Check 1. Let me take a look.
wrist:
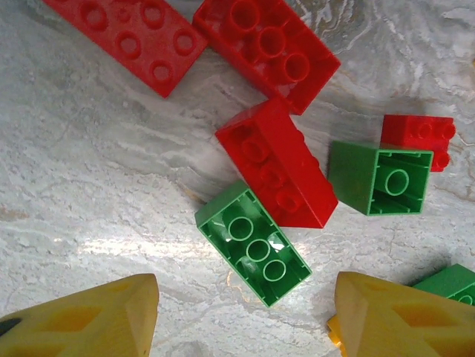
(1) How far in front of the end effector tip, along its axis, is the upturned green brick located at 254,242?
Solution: 2.3 inches
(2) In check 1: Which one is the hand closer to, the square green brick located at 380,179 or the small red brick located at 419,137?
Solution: The square green brick
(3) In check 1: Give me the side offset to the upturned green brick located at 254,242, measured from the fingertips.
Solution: Right: 0.2 inches
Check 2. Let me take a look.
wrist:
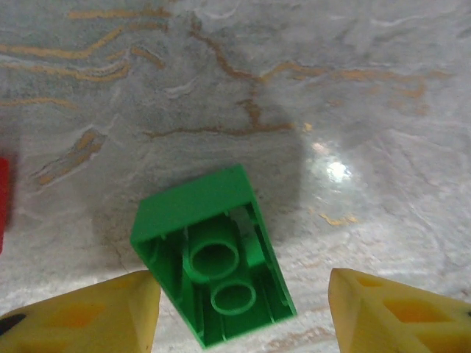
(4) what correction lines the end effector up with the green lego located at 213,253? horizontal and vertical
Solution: Left: 0.3 inches, then up: 0.7 inches
